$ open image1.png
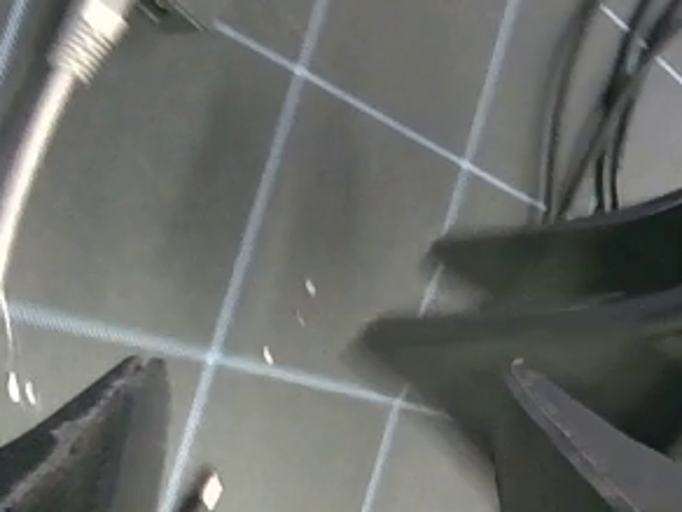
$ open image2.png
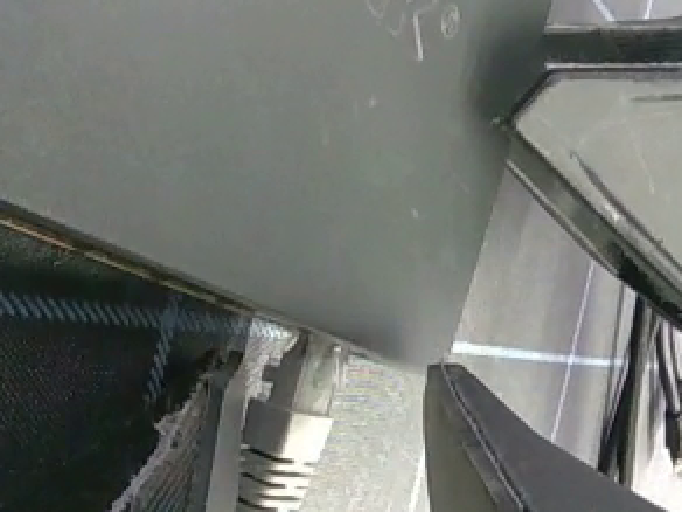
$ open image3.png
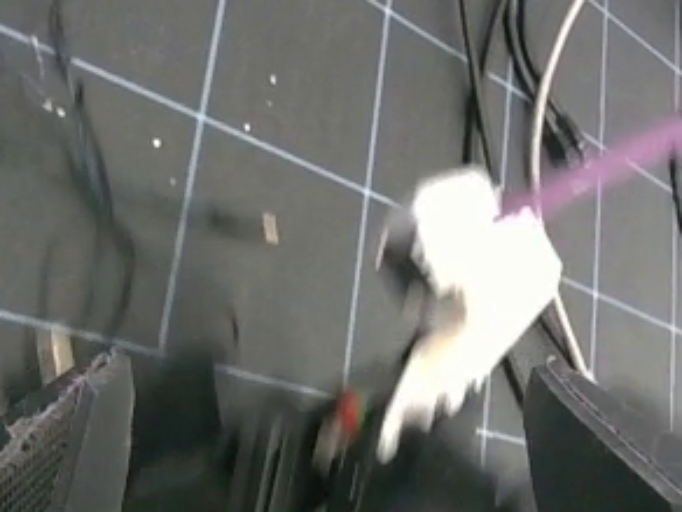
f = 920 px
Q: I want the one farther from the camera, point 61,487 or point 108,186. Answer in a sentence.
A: Point 108,186 is the more distant one.
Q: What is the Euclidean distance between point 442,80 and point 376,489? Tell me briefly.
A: 31.9cm or so.
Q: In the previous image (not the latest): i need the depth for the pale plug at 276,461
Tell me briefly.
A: Depth: 14.2cm.
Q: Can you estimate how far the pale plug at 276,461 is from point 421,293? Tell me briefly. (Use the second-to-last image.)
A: Roughly 3.7cm.
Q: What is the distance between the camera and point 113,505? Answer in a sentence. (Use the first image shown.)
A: That's 11.4cm.
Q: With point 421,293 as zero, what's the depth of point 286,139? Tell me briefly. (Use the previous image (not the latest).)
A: Roughly -4.0cm.
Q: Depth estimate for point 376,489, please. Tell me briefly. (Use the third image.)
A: About 26.8cm.
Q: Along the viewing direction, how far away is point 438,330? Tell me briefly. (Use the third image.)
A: Somewhere near 25.8cm.
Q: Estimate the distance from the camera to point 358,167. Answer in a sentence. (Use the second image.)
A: The depth is 13.0cm.
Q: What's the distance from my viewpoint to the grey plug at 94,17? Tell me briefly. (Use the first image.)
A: Maybe 26.1cm.
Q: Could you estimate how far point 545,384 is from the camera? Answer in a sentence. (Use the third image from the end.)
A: It's about 12.9cm away.
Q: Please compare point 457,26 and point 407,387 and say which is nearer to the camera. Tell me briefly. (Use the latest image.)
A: Point 407,387, by the look of it.
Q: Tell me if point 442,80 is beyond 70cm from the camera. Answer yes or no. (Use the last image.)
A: No.
